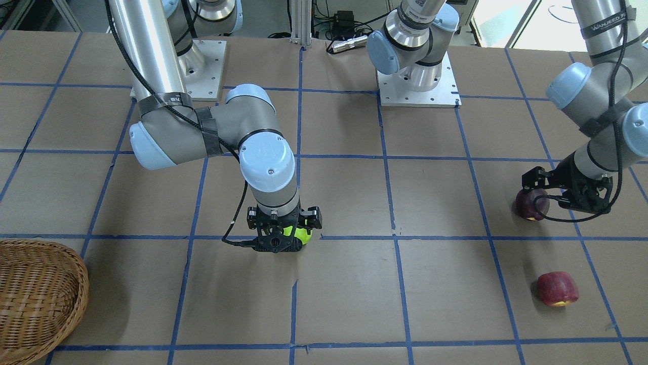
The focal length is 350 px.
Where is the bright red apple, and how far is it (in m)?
(557, 289), 0.755 m
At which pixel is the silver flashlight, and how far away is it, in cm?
(349, 43), 117.2 cm
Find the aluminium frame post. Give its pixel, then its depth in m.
(301, 10), 1.086 m
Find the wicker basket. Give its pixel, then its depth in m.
(45, 287), 0.752 m
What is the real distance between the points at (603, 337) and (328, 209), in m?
0.67
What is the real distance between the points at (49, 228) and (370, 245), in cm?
76.4
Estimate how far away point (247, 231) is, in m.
0.85
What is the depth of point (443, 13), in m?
0.93
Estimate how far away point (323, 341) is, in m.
0.74
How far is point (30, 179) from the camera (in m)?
0.90
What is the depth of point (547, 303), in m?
0.78
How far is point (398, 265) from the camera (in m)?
0.83
